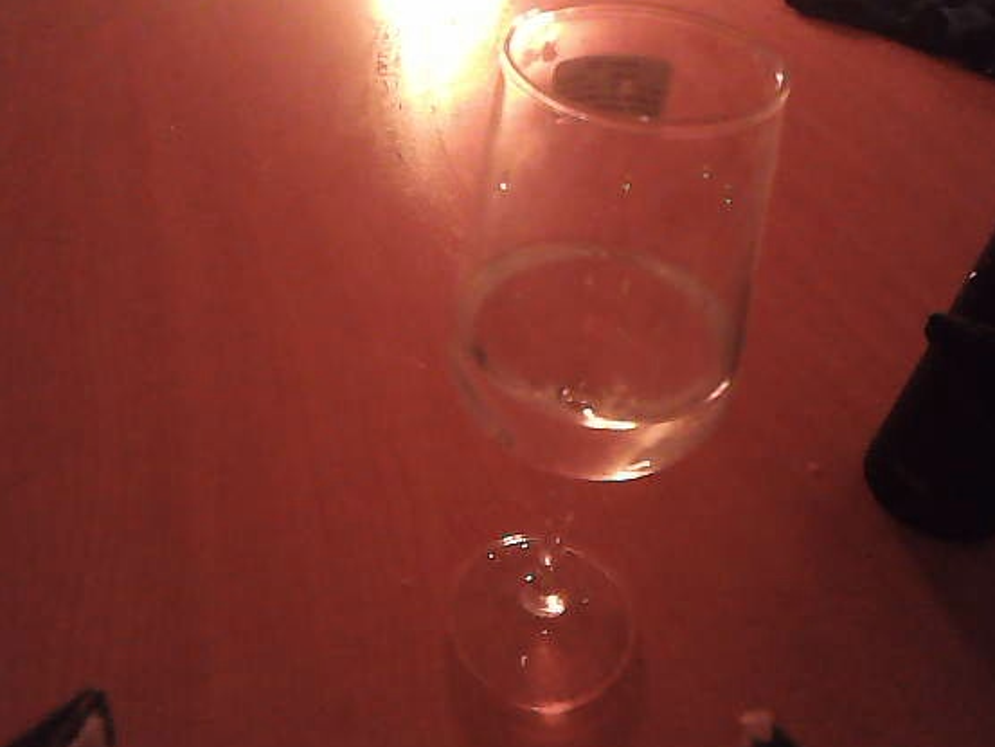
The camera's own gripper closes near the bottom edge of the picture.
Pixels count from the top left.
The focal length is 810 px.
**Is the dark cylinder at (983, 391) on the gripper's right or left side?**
right

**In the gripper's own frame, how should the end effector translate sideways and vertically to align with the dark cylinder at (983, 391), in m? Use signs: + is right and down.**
(0.187, 0.066)

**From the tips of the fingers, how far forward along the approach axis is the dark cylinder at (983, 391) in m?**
0.208

